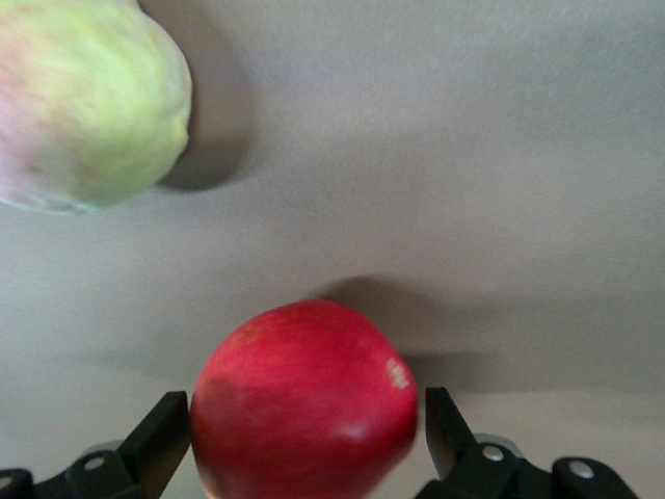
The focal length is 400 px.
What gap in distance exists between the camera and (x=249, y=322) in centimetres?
13.4

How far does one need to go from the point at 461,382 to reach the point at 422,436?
0.119 feet

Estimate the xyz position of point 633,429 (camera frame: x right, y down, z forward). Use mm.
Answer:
(119, 72, 160)

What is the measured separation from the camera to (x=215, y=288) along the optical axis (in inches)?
6.88

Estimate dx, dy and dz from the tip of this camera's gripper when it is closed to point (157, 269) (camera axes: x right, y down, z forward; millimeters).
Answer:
(-67, -52, 13)

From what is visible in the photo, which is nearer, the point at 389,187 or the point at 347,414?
the point at 347,414

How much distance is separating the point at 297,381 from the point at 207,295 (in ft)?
0.262

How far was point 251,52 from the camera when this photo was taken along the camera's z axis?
0.442 feet

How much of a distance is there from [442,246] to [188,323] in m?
0.119

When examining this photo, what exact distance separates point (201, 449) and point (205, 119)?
0.366 feet

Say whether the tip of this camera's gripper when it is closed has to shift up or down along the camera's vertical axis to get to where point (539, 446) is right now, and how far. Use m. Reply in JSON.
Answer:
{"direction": "down", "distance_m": 0.025}

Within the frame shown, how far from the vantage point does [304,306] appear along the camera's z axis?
135 millimetres

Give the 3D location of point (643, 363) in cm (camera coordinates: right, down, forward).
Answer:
(11.5, 4.2, 14.8)

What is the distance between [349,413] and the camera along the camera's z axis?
11.2 cm

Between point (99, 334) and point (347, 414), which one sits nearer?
point (347, 414)

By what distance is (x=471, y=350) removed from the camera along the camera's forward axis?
161 mm

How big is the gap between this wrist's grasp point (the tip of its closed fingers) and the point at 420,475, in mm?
77

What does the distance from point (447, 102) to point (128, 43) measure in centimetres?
9.4

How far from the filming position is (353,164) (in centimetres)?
14.2

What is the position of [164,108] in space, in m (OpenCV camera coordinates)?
(-0.050, -0.042, 0.116)

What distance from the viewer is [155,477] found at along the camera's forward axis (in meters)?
0.120

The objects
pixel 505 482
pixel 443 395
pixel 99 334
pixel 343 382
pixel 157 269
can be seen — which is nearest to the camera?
pixel 505 482

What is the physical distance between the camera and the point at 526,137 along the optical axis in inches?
5.02

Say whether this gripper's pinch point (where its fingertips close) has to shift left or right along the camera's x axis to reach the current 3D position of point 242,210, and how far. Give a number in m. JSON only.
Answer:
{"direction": "left", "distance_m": 0.026}

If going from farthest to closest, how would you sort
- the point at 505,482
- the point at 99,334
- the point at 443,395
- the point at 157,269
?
1. the point at 99,334
2. the point at 157,269
3. the point at 443,395
4. the point at 505,482

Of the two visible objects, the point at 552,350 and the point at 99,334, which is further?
the point at 99,334

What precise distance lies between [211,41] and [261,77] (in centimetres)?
2.1
